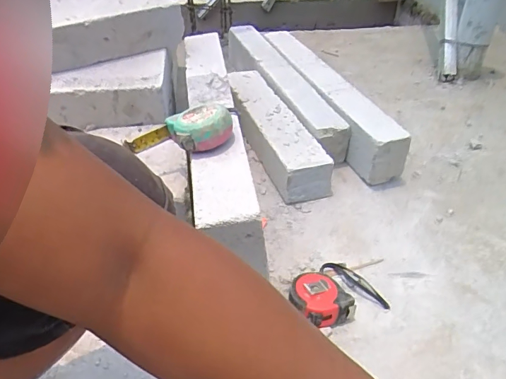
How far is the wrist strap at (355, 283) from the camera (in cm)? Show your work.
Edge pixels: (320, 266), (390, 306)
Physical size ≈ 12.4 cm
Size in the image = sqrt((390 - 320)^2 + (306 - 266)^2) = 81 px
Focal length ≈ 420 px
Depth = focal length * physical size / size in the image = 420 * 12.4 / 81 = 64.3 cm
